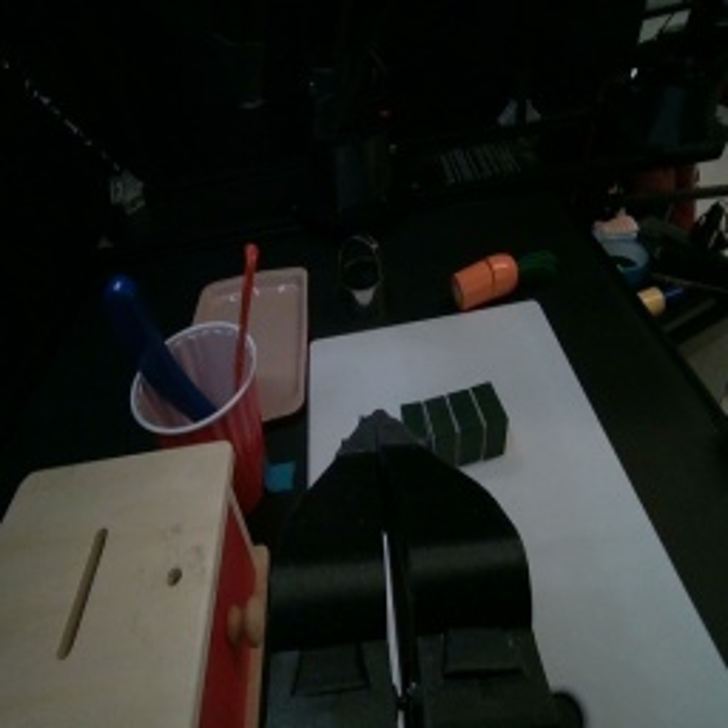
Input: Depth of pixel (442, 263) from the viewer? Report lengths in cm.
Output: 58.1
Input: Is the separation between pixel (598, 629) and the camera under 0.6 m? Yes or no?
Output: yes
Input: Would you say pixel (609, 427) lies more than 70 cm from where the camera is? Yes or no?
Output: no
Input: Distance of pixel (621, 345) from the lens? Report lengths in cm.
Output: 45.7
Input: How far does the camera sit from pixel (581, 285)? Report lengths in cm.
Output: 52.0
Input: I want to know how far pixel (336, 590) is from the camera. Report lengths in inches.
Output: 2.6
